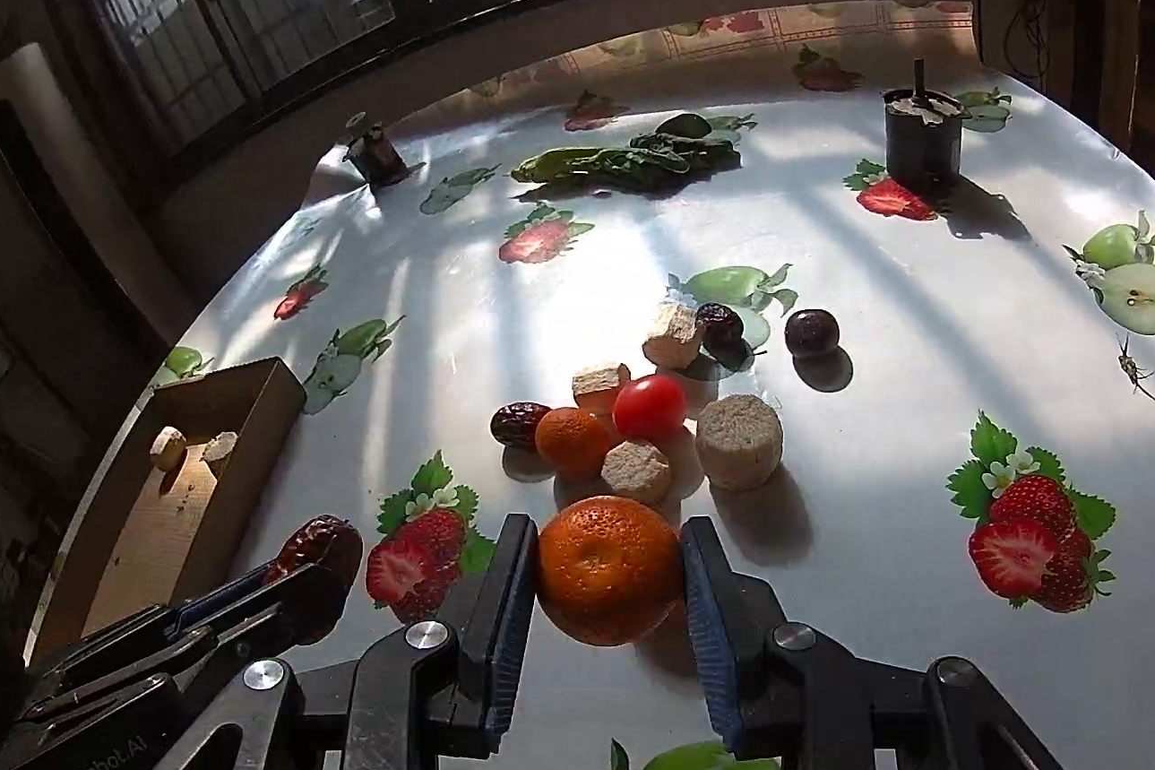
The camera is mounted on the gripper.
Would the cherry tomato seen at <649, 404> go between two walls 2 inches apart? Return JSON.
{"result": true}
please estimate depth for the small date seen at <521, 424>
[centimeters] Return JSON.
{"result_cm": 25.3}
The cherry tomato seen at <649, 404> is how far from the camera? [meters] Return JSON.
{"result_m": 0.229}
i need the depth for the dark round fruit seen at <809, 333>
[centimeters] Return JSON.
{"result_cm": 24.0}
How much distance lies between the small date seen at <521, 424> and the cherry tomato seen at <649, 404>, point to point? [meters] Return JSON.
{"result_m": 0.063}
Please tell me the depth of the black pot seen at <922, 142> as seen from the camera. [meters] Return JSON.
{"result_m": 0.296}
